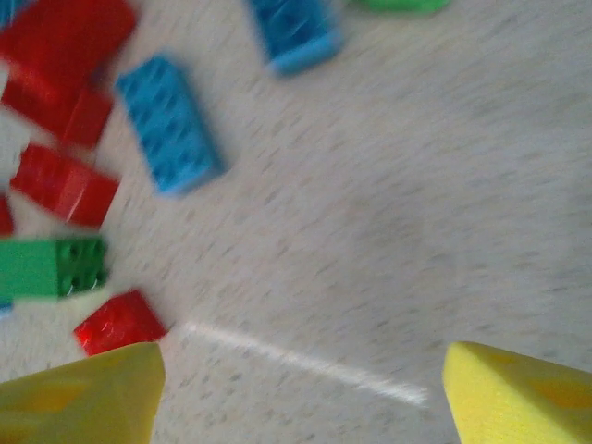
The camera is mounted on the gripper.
Suppose the frame gets spun around a half turn. Would the red lego seen at [121, 320] then be to the left or right of the pale scratch seen at [305, 363]? Right
In a left-right mirrored copy of the photo, which side of the red lego seen at [121, 320] is the pale scratch seen at [305, 363] on, right or left? Left
